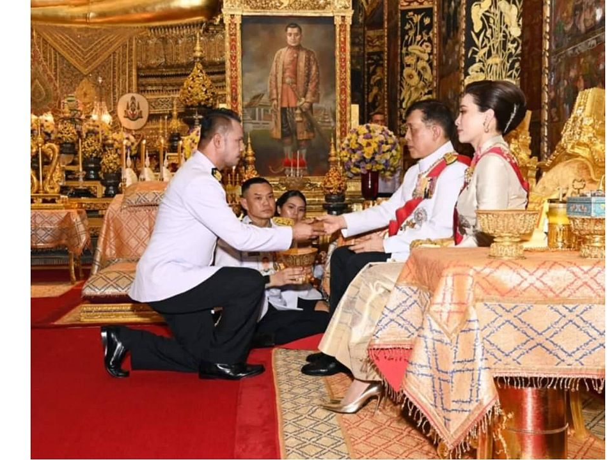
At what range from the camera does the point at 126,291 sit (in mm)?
5203

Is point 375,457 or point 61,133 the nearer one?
point 375,457

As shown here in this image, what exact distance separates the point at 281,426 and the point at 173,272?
1156 millimetres

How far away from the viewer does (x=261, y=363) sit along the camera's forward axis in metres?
3.92

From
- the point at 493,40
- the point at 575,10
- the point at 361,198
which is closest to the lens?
the point at 575,10

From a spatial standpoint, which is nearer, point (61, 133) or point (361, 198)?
point (361, 198)

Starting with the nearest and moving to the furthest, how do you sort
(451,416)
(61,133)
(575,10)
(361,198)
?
1. (451,416)
2. (575,10)
3. (361,198)
4. (61,133)

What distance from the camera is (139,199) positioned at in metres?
5.84

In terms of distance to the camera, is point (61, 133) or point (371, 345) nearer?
point (371, 345)

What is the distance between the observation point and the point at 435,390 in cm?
206

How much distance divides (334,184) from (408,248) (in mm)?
3067

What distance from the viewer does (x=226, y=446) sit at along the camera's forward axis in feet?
8.57

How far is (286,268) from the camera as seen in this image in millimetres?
4100

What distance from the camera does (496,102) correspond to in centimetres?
279

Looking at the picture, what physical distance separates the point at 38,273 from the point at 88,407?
576 centimetres

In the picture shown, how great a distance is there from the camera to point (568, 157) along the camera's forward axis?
11.1ft

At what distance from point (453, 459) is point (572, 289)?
32.4 inches

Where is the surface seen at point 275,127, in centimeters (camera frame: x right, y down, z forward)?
(-41, -133, 872)

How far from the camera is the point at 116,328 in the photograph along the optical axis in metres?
3.71

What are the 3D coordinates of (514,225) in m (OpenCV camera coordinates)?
(0.66, -0.01, 2.13)

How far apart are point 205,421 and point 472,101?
178 cm

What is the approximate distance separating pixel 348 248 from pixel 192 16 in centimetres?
923

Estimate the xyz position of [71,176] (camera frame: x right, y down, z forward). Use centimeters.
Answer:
(-347, -79, 998)
